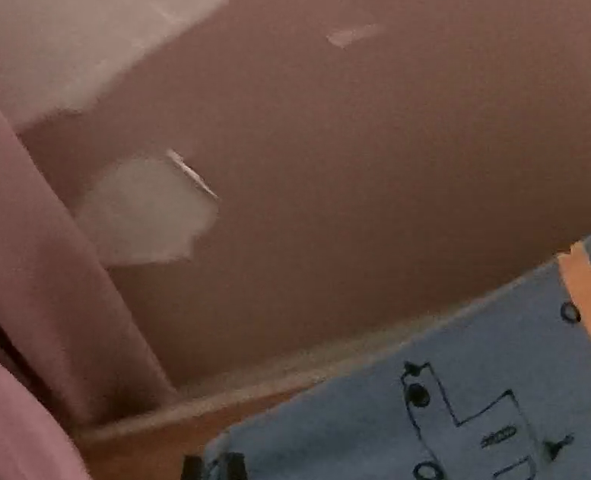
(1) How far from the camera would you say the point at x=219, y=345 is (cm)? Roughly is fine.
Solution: Depth: 36 centimetres.
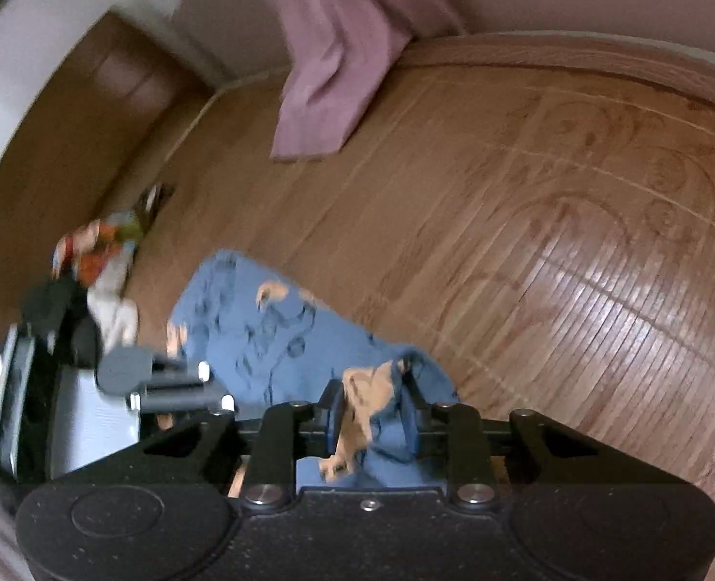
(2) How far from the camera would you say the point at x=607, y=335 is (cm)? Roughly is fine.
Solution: Depth: 13 centimetres.
